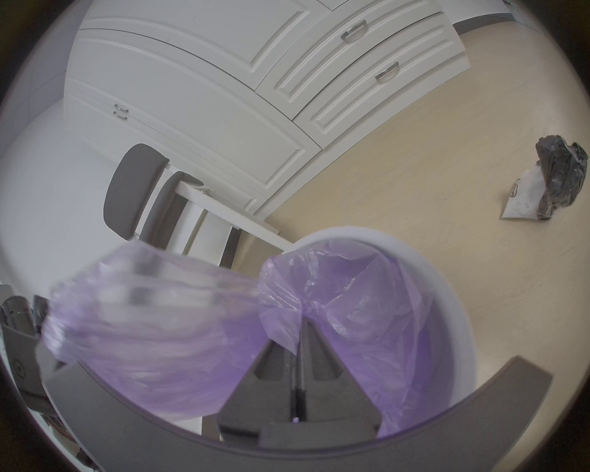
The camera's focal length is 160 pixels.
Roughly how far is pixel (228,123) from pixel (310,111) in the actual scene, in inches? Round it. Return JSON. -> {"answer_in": 13}
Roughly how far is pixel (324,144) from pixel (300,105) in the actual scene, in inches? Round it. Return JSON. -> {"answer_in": 7}
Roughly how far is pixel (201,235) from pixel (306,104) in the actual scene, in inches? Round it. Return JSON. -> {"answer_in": 43}
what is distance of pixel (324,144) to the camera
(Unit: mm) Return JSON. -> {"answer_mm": 620}
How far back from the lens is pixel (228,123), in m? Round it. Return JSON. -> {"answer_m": 0.55}
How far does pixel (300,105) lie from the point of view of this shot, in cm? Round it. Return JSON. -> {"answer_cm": 49}
